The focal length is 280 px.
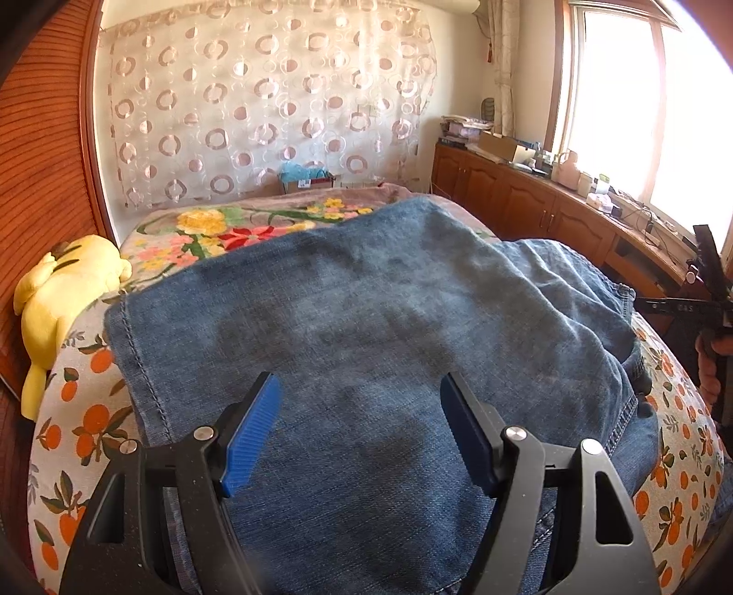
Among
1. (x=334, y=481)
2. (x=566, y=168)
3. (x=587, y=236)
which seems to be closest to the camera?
(x=334, y=481)

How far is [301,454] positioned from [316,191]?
1285mm

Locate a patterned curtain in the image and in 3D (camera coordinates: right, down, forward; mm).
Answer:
(266, 101), at (-592, -1304, 1372)

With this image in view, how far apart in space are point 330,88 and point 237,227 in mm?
1288

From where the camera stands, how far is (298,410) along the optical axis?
114 mm

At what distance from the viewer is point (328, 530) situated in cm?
8.1

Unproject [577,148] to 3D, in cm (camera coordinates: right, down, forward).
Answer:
(137.0, -99.0, 115.3)

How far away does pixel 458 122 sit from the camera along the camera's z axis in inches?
63.10

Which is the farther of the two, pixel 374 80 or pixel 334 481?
pixel 374 80

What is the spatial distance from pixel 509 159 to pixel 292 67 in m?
1.477

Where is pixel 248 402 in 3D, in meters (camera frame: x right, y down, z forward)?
(-0.038, 0.033, 0.087)

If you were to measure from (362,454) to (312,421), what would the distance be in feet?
0.088

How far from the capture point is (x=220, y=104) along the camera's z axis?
126.9 centimetres

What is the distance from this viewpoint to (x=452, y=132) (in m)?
1.707

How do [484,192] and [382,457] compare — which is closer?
[382,457]

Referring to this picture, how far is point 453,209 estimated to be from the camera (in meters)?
1.276

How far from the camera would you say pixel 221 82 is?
1.173m

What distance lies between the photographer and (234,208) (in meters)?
1.037

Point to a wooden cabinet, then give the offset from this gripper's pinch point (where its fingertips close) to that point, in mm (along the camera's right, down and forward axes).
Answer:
[527, 196], offset (942, -648, 1157)

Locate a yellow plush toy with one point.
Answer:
(60,293)
